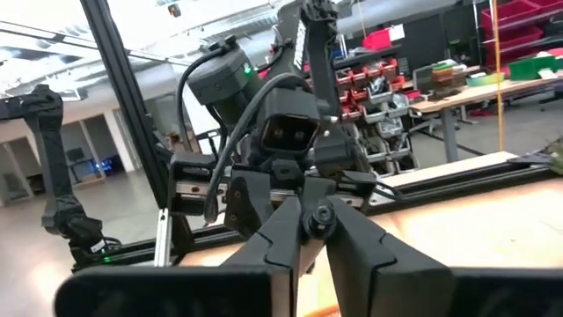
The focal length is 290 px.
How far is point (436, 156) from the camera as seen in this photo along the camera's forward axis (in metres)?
2.994

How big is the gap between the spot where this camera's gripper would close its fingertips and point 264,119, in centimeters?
13.9

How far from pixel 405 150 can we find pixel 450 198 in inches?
64.26

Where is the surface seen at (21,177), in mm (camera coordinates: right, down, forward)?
(-3896, 261, 4192)

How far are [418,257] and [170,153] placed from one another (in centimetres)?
55.3

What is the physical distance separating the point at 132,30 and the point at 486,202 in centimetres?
473.6

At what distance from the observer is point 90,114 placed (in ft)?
14.138

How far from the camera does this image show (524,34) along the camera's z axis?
3.614m

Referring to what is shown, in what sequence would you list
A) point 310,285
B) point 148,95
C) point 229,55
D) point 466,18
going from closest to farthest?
point 229,55
point 310,285
point 466,18
point 148,95

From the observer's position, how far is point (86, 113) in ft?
14.067

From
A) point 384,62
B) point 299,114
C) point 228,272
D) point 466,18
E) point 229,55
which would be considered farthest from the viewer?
point 466,18

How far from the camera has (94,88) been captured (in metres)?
4.260

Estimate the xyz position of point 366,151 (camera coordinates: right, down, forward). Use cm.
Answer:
(61.7, -6.5, 209.1)

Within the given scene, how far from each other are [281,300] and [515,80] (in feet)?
8.648

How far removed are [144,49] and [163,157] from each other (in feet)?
15.000

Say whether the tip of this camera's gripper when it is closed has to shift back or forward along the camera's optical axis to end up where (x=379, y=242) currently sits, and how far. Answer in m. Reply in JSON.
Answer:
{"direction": "back", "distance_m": 0.042}

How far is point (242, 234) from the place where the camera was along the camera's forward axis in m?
0.235

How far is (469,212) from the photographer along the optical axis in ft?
1.521

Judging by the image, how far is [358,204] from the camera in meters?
0.276

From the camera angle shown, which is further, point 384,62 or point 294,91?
point 384,62

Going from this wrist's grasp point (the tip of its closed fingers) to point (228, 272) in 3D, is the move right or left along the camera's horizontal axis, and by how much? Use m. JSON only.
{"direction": "left", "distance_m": 0.017}

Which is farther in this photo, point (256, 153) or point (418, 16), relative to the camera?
point (418, 16)

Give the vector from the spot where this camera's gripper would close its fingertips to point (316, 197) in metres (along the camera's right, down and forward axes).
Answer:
(0.017, 0.012, 0.121)

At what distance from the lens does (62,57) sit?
159.21 inches

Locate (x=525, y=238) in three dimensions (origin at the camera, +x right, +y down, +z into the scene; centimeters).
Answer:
(32.2, 10.4, 37.2)

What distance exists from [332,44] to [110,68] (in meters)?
0.406

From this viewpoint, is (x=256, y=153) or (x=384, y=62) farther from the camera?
(x=384, y=62)
